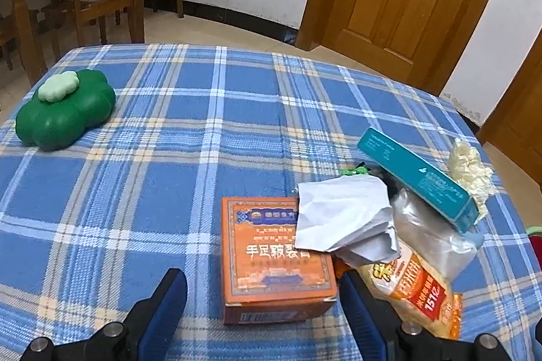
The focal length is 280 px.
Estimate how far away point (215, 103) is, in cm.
23.1
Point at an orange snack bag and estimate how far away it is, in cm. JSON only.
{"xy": [417, 293], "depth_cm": 13.1}
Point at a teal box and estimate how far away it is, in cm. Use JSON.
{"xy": [422, 177], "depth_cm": 14.6}
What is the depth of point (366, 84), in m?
0.309
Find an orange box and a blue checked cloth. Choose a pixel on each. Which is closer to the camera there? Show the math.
Orange box: pixel (271, 282), depth ≈ 10.1 cm
Blue checked cloth: pixel (51, 243), depth ≈ 13.2 cm
Depths: 10.1 < 13.2
Closer to the camera: orange box
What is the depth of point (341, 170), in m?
0.207
